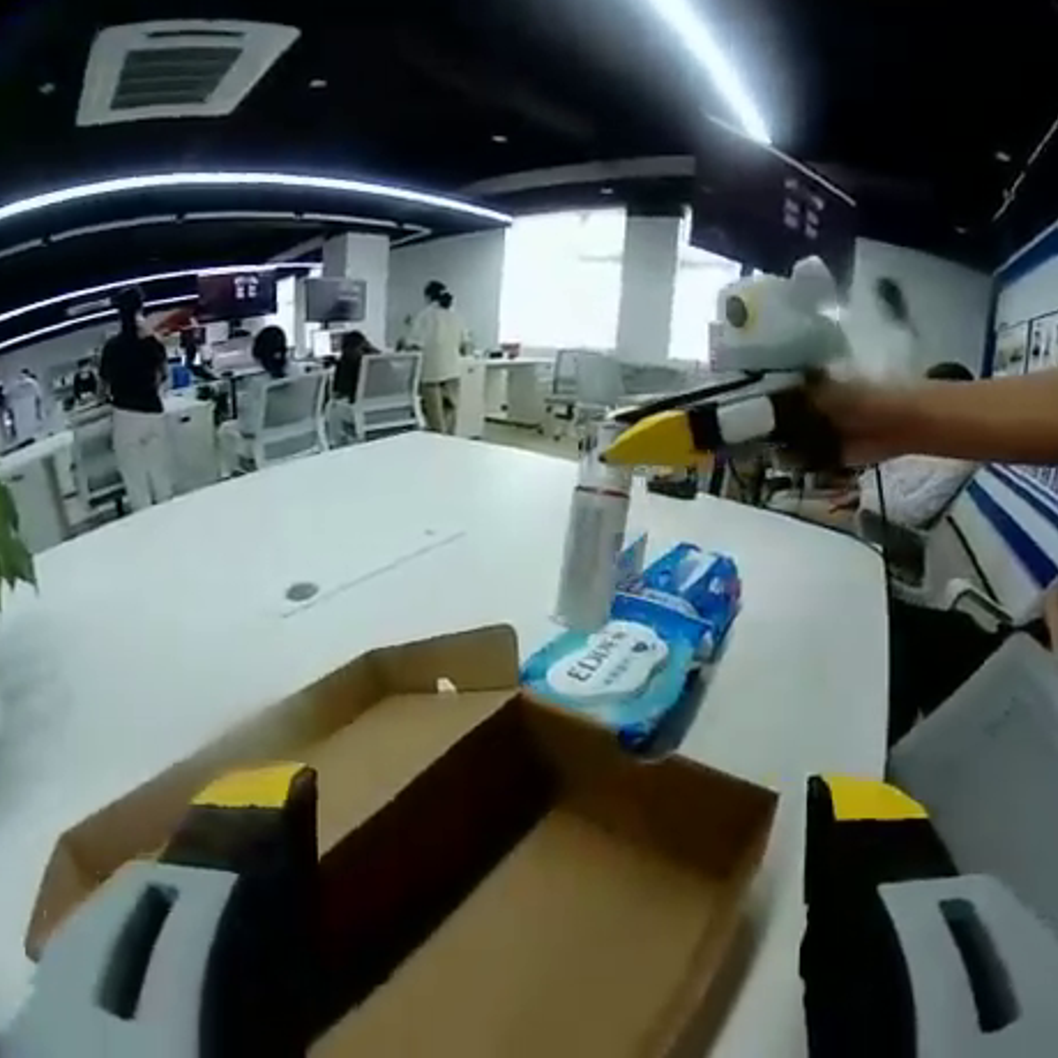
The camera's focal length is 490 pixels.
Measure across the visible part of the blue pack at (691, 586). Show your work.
True size ≈ 10.4 cm
Edge pixels: (659, 557), (732, 624)
Apparent size = √((732 - 659)² + (624 - 557)²) = 99 px
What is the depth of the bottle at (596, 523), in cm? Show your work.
True size ≈ 11.8 cm
Edge pixels: (579, 630), (613, 423)
Apparent size = √((613 - 579)² + (630 - 423)²) = 210 px
Depth = focal length · true size / apparent size = 490 · 11.8 / 210 = 27.5 cm
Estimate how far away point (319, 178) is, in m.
2.78
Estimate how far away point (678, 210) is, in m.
3.69
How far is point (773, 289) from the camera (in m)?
0.25
